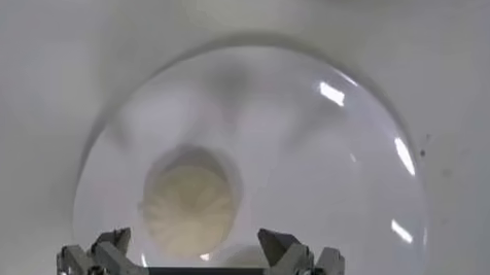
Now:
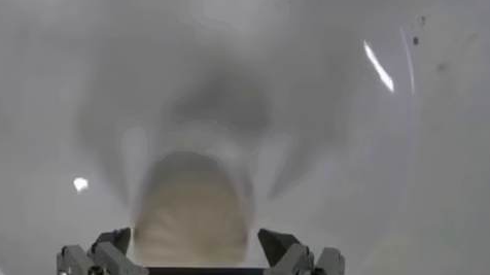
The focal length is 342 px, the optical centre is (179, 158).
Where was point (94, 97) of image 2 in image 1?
[174, 200]
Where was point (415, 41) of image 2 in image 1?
[422, 153]
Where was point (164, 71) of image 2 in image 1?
[227, 180]
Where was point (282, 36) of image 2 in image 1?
[317, 153]
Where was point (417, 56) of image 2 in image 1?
[425, 164]
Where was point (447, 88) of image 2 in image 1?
[451, 189]
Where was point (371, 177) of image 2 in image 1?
[392, 262]
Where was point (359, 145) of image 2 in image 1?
[381, 236]
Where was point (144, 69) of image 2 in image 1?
[212, 179]
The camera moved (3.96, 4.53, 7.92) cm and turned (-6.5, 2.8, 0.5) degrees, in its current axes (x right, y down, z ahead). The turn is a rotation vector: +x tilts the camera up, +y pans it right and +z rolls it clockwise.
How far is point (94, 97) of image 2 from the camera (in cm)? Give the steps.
Same point in image 1: (174, 200)
Lens distortion: small
Without the rotation = (174, 200) rotated by (6.5, -2.8, -0.5) degrees = (158, 161)
Parallax in x = 158 - 94 = 64 px
Pixels from centre = 158 - 179 = -21 px
Depth = (focal length * move right - pixels from centre * move ahead) / parallax = (342 * 3.96 - (-21) * 7.92) / 64 = (1354.32 - (-166.32)) / 64 = 1520.64 / 64 = 23.8 cm
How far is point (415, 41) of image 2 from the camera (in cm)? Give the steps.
Same point in image 1: (422, 153)
Lens distortion: small
Without the rotation = (422, 153) rotated by (6.5, -2.8, -0.5) degrees = (399, 113)
Parallax in y = 113 - 41 = 72 px
Pixels from centre = 113 - 158 = -45 px
Depth = (focal length * move down - pixels from centre * move ahead) / parallax = (342 * 4.53 - (-45) * 7.92) / 72 = (1549.26 - (-356.4)) / 72 = 1905.66 / 72 = 26.5 cm
